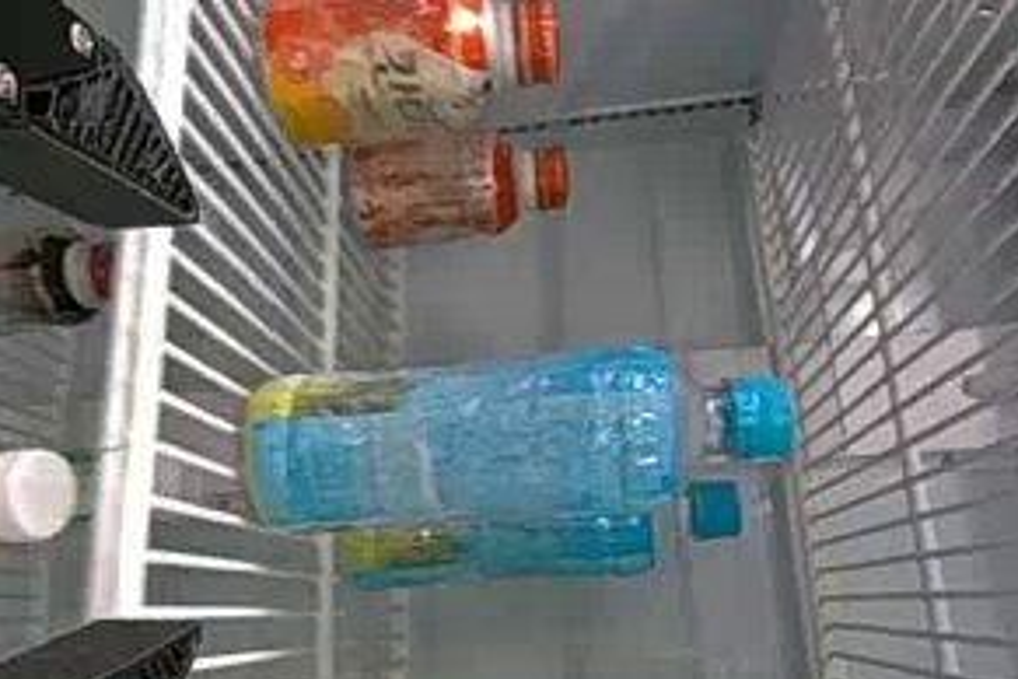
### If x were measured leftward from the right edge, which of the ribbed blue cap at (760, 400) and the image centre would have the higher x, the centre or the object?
the centre

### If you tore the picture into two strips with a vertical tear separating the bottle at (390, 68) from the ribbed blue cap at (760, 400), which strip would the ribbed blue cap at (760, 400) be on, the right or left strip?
right

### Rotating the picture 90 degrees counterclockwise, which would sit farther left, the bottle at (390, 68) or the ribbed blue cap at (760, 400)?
the bottle

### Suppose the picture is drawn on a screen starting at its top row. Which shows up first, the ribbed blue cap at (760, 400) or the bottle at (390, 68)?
the bottle

